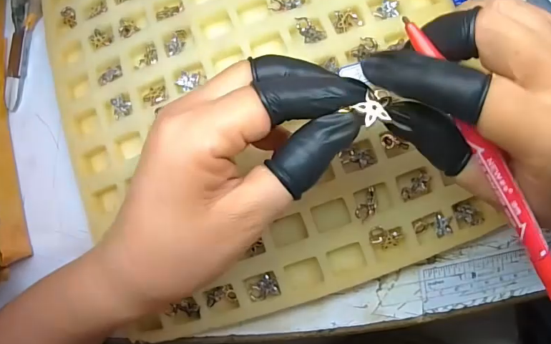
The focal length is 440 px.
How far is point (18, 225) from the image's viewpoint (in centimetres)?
26.4

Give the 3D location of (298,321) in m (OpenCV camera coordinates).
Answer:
(0.013, 0.090, 0.253)

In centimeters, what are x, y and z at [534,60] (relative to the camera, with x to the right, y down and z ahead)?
(8.8, -3.7, 12.8)

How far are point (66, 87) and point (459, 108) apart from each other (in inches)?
9.57

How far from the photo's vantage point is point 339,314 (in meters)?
0.25

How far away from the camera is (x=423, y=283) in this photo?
246mm

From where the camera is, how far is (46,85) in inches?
11.32

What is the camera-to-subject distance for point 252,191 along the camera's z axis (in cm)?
16.0

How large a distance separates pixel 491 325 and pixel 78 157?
49.0cm

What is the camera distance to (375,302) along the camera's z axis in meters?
0.25

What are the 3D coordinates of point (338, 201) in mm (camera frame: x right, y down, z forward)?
(35, 16, 244)

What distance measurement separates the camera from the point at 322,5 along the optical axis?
0.25m

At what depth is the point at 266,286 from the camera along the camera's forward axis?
0.25m

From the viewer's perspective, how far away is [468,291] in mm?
241
